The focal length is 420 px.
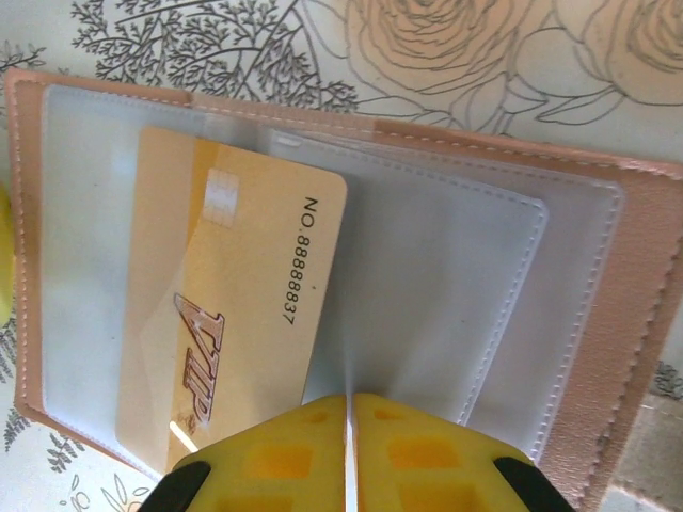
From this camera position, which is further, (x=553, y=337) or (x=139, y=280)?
(x=139, y=280)

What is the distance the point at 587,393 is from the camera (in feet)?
0.271

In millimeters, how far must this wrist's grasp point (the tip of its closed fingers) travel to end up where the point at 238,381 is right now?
30

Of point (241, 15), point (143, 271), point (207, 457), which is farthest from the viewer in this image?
point (143, 271)

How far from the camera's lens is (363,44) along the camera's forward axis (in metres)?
0.085

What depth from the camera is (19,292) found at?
0.413 ft

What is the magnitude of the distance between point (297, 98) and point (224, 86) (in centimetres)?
1.9

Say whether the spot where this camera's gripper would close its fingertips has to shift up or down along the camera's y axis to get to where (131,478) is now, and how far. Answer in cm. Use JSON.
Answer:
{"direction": "down", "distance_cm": 3.4}

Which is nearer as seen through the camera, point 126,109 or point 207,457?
point 207,457

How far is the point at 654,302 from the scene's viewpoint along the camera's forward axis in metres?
0.076

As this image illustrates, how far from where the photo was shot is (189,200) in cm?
10.3

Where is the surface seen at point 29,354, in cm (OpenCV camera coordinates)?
(-10.2, 3.2, 13.3)

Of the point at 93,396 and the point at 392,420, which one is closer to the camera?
the point at 392,420

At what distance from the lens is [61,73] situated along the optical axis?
11.0 cm

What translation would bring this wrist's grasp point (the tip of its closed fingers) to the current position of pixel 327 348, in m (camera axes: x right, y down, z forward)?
(-0.005, -0.013, 0.007)

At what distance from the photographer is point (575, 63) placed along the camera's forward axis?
74mm

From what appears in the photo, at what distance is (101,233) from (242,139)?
0.170 feet

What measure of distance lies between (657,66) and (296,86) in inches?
2.66

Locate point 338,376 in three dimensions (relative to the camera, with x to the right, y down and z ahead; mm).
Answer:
(-1, 29, 101)

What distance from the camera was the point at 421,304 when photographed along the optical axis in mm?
91

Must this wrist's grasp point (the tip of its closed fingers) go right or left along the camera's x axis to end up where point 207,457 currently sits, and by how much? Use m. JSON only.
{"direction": "left", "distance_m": 0.023}

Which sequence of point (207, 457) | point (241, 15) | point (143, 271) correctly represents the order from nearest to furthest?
1. point (207, 457)
2. point (241, 15)
3. point (143, 271)

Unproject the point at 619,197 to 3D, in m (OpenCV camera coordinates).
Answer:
(0.050, -0.011, 0.075)

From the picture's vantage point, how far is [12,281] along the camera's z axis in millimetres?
123

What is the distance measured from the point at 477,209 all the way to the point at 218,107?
0.208 ft

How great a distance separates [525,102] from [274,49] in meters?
0.054

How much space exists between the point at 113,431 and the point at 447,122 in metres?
0.132
